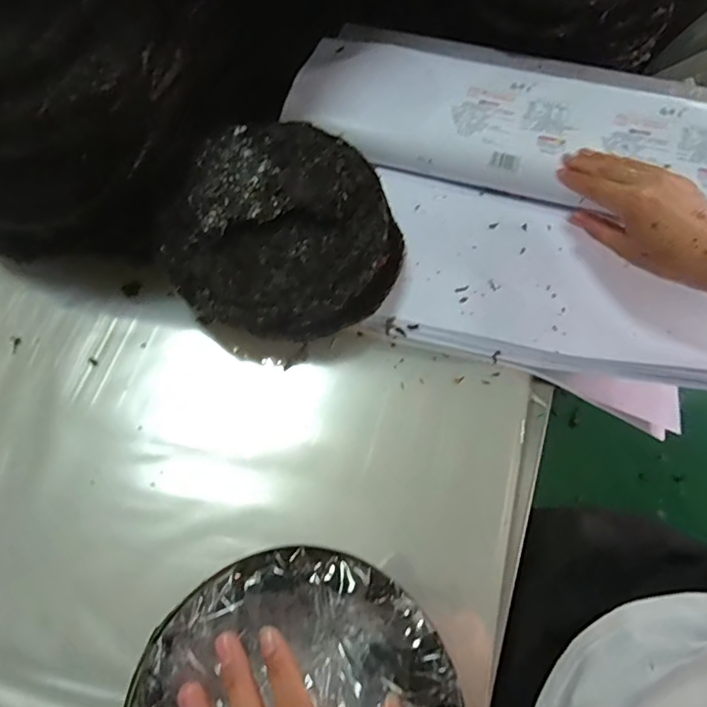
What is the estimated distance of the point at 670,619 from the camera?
40.5 cm

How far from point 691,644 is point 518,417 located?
0.205 m

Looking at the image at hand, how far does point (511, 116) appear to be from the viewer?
563 mm

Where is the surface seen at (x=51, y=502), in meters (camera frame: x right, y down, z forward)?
(-0.251, 0.124, 0.438)

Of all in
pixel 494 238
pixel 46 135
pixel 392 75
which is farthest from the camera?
pixel 392 75

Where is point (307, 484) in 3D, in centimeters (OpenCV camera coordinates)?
(-3.9, 11.2, 44.8)

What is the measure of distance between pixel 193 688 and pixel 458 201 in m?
0.473

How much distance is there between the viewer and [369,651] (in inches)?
12.09

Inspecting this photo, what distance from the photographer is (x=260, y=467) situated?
449 millimetres

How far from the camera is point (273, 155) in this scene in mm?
487

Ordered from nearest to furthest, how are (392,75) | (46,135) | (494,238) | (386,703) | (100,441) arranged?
(386,703)
(46,135)
(100,441)
(494,238)
(392,75)

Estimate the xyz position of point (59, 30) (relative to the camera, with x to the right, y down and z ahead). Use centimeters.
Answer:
(-21.6, -23.7, 38.5)

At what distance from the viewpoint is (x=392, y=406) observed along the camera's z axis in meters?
0.466

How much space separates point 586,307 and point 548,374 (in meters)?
0.080

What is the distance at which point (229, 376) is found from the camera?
19.50 inches

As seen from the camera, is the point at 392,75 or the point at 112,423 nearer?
the point at 112,423

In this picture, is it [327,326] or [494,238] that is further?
[494,238]

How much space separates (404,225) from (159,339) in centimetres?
26.8

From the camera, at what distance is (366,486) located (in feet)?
1.492

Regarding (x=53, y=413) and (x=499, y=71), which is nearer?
(x=53, y=413)

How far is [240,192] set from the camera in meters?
0.462

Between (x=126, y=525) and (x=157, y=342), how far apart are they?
0.169m

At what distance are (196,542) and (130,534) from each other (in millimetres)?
54
